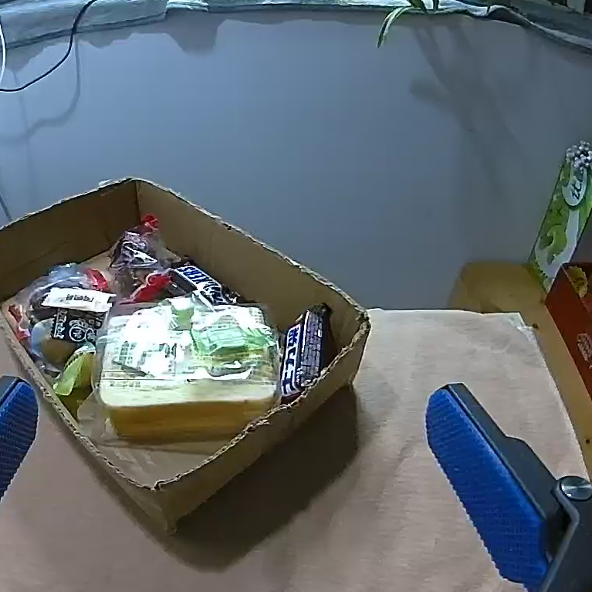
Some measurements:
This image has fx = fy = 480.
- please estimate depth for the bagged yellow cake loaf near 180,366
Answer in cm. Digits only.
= 27.3
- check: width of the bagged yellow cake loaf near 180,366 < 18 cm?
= Yes.
